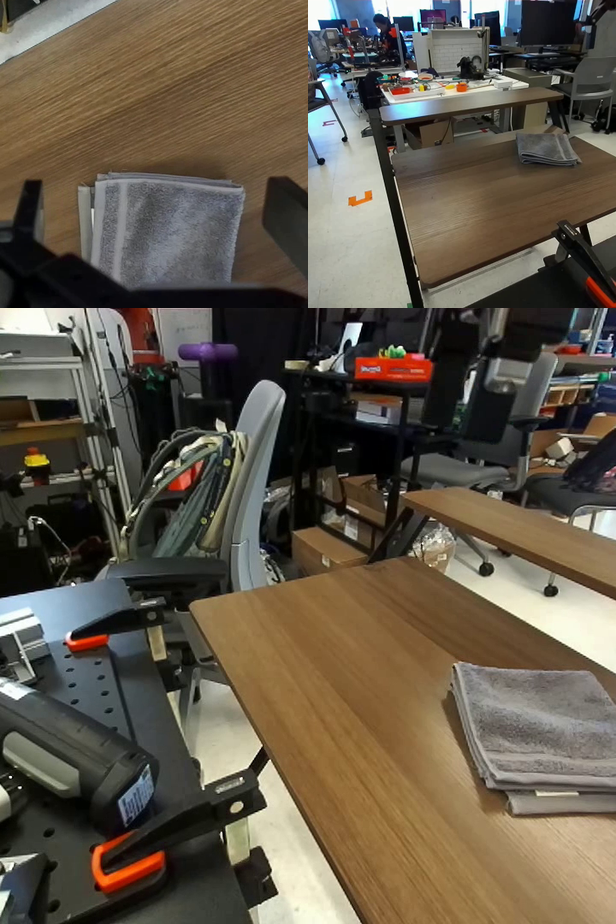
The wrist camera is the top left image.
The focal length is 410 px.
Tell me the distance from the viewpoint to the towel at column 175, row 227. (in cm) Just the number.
49.6
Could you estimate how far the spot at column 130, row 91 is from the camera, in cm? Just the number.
46.7
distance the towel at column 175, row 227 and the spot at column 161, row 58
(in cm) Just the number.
19.7
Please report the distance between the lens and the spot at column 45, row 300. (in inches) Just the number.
3.4
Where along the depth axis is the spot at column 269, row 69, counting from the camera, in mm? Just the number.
478
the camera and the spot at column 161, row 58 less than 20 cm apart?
no
